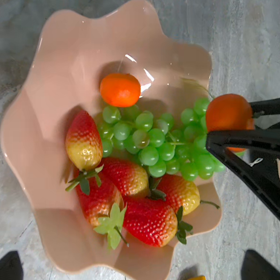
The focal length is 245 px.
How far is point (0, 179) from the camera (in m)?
0.222
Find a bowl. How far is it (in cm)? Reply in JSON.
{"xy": [76, 49], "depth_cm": 23.4}
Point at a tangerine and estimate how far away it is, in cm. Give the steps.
Location: (226, 110)
Edge pixels: (206, 113), (251, 110)
Size in pixels = √((251 - 206)² + (113 - 110)²) = 45 px
True size ≈ 3.3 cm
Distance = focal length · true size / size in pixels = 245 · 3.3 / 45 = 18.0 cm
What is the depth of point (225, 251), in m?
0.366
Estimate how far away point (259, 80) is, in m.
0.460
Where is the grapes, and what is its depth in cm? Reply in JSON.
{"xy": [155, 140], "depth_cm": 25.1}
